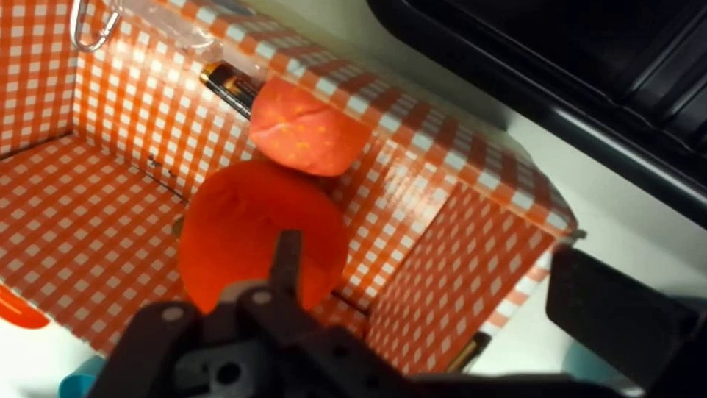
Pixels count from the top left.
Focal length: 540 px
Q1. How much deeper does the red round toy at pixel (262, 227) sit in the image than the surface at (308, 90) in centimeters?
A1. around 7.7 centimetres

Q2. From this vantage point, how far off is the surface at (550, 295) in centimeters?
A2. around 16.7 centimetres

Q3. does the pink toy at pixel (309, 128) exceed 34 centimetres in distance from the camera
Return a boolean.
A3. false

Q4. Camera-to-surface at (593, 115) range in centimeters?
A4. around 20.3 centimetres

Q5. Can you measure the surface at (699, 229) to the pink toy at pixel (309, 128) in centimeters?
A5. around 16.9 centimetres

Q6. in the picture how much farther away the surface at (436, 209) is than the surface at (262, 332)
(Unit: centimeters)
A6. around 15.9 centimetres

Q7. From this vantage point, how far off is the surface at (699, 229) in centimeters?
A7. around 23.5 centimetres

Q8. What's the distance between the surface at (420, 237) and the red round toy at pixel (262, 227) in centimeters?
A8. around 8.5 centimetres

